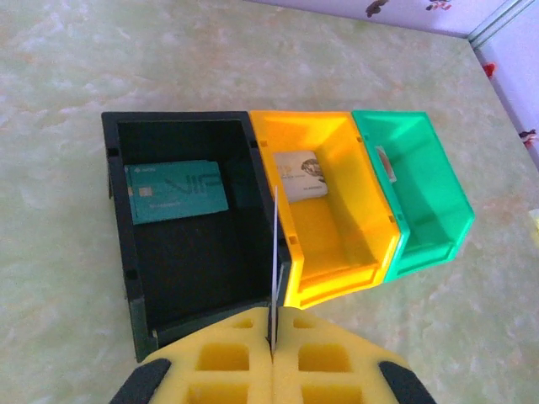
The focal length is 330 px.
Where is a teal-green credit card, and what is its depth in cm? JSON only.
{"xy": [167, 191], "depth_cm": 31.1}
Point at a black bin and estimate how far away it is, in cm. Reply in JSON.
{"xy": [197, 269], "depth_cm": 30.2}
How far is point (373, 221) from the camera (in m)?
0.332
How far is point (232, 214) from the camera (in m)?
0.328
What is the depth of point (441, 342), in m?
0.387
